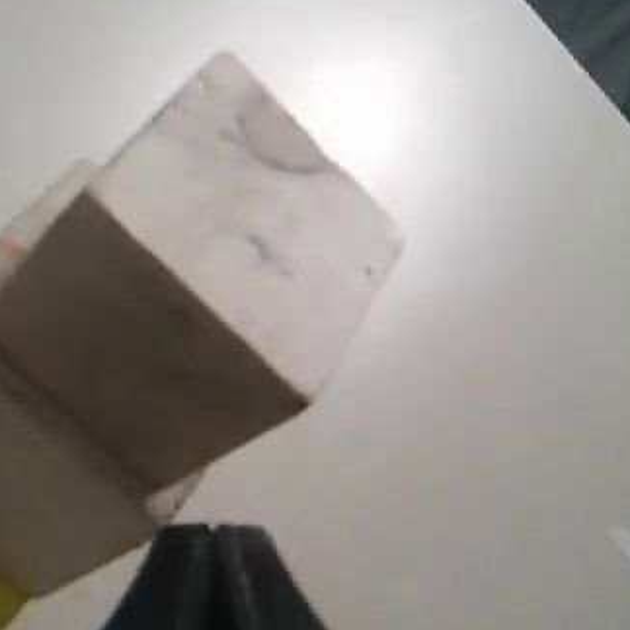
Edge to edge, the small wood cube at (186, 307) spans 5.2 centimetres.
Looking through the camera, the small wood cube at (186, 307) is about 11.5 centimetres away.
